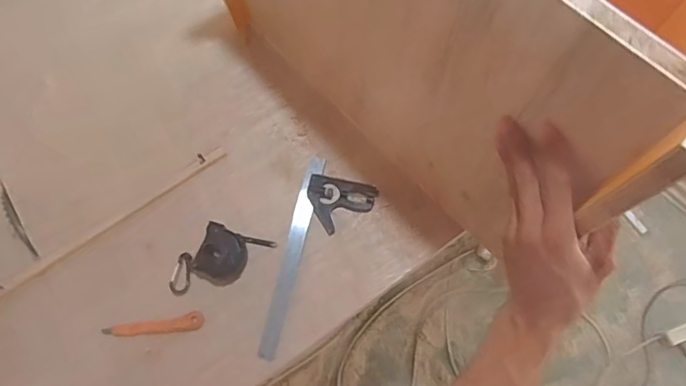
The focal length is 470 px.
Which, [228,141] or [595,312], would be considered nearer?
[228,141]

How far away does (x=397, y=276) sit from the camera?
69.2cm

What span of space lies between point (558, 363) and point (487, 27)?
130.5 centimetres

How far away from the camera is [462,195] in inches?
24.35

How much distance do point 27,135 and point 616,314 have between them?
4.984 ft

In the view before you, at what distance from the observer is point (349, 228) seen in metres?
0.714

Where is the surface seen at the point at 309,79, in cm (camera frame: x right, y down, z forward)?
(-5.6, -19.0, 79.4)

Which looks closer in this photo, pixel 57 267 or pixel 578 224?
pixel 578 224

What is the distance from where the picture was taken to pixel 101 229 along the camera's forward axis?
737 mm

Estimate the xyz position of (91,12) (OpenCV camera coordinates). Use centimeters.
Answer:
(-47.0, -33.7, 88.6)

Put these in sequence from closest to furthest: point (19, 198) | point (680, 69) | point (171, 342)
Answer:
1. point (680, 69)
2. point (171, 342)
3. point (19, 198)

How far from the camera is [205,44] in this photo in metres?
0.819

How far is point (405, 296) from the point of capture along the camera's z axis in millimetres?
1457

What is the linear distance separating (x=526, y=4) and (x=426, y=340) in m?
1.228

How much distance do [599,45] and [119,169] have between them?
27.78 inches

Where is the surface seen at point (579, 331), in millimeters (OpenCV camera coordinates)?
(695, 406, 1396)

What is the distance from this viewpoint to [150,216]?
734mm

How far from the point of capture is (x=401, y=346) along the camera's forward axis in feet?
4.650

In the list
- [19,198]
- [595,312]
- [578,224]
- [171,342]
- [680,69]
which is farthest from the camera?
[595,312]

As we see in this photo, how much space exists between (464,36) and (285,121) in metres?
0.431

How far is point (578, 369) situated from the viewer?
1364mm

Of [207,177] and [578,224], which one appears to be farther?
[207,177]

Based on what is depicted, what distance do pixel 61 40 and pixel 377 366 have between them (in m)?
1.133
